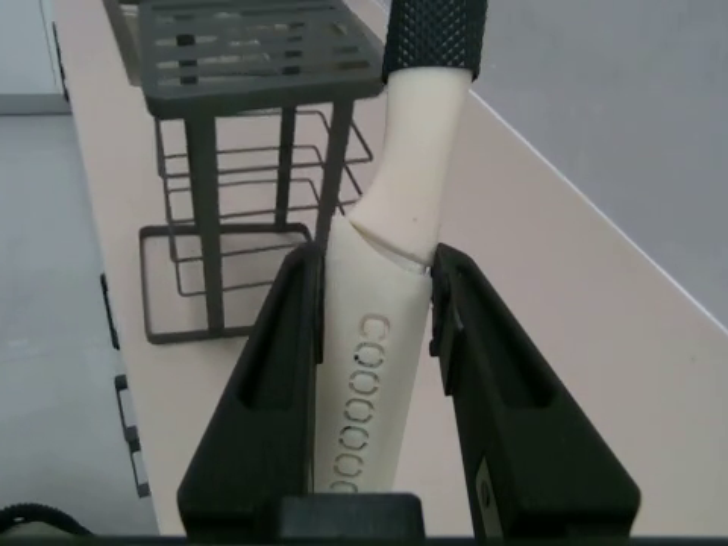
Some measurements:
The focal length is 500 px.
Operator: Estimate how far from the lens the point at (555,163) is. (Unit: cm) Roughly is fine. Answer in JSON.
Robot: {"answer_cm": 67}
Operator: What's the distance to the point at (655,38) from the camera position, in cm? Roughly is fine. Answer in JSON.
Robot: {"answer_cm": 53}
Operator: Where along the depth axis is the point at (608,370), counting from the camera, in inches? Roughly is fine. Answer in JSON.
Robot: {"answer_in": 17}
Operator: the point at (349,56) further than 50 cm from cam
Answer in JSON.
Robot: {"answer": false}
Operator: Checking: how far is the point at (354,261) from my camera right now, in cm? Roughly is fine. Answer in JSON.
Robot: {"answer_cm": 11}
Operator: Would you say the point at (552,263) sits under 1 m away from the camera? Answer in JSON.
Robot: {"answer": true}
